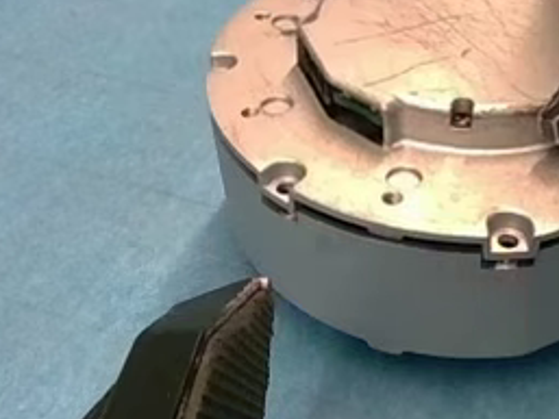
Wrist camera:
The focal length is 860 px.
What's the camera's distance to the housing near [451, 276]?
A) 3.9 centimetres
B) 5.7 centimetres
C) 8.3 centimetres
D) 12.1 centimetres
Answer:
D) 12.1 centimetres
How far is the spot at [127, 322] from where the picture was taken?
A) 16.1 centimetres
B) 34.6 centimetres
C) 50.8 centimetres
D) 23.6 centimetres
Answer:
A) 16.1 centimetres
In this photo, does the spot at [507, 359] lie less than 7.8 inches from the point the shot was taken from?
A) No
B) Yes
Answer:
B) Yes
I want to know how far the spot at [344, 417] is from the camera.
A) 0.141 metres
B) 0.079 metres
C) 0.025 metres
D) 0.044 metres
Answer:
A) 0.141 metres
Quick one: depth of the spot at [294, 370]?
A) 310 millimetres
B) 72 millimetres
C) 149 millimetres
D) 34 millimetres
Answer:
C) 149 millimetres
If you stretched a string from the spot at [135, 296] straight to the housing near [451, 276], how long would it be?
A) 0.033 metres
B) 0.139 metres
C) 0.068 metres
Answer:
C) 0.068 metres
